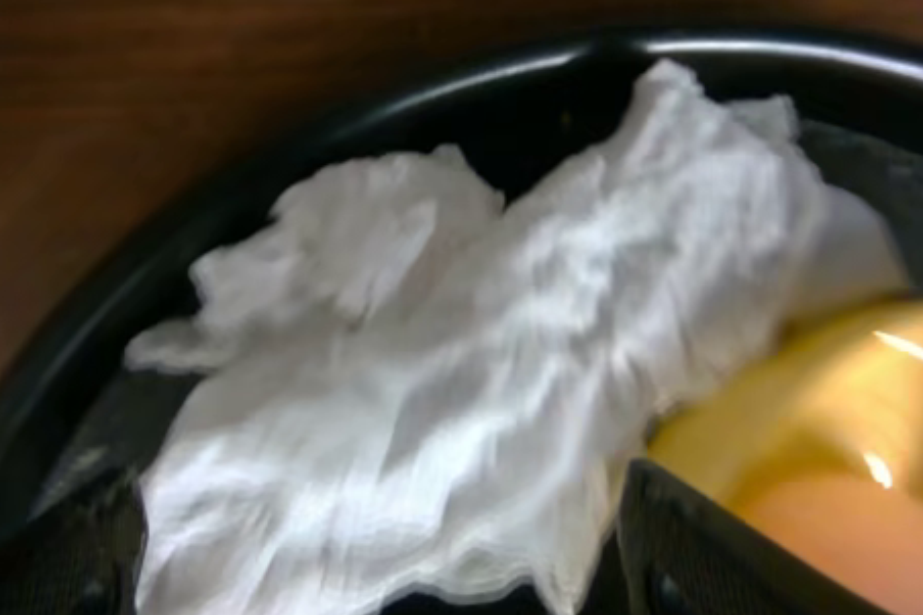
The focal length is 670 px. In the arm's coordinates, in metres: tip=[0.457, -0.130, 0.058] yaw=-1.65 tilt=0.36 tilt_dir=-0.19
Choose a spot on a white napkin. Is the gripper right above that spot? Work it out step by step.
White napkin: at (456, 346)
Where the gripper would land: (376, 436)
Error right in the picture ≈ 0.014 m
Error up in the picture ≈ 0.017 m
Picture right, in the arm's axes = (cos(yaw), sin(yaw)) = (cos(-1.65), sin(-1.65)) = (-0.079, -0.997)
Picture up, in the arm's axes = (-sin(yaw), cos(yaw)) = (0.997, -0.079)
Move = error right × picture right + error up × picture up = 0.014 × (-0.079, -0.997) + 0.017 × (0.997, -0.079) = (0.016, -0.015) m
Target = tip + move = (0.457, -0.130) + (0.016, -0.015) = (0.473, -0.145) m
Distance to move = √(0.016² + (-0.015)²) = 0.022 m
Lined up (within 0.02 m)? 0.022 ≥ 0.02, so no
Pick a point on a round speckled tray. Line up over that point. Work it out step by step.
Round speckled tray: at (80, 415)
Where the gripper would land: (376, 436)
Error right in the picture ≈ -0.069 m
Error up in the picture ≈ -0.007 m (measured parallel to the ground, though from here the point appears above the landing spot)
Picture right, in the arm's axes = (cos(yaw), sin(yaw)) = (cos(-1.65), sin(-1.65)) = (-0.079, -0.997)
Picture up, in the arm's axes = (-sin(yaw), cos(yaw)) = (0.997, -0.079)
Move = error right × picture right + error up × picture up = -0.069 × (-0.079, -0.997) + (-0.007) × (0.997, -0.079) = (-0.002, 0.069) m
Target = tip + move = (0.457, -0.130) + (-0.002, 0.069) = (0.455, -0.061) m
Distance to move = √((-0.002)² + 0.069²) = 0.069 m
Lined up to begin with (within 0.02 m)? 0.069 ≥ 0.02, so no
